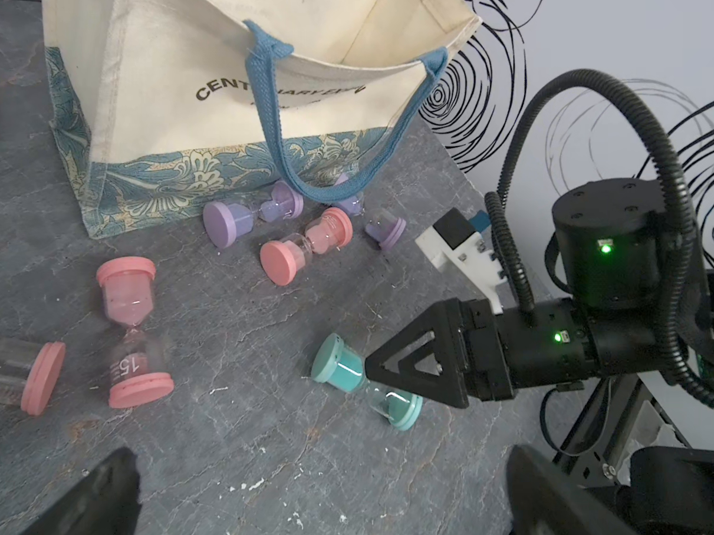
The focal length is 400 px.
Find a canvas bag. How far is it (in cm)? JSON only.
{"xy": [177, 53], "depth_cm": 25.1}
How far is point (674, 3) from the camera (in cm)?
49.7
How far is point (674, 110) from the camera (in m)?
0.519
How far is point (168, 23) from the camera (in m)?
0.228
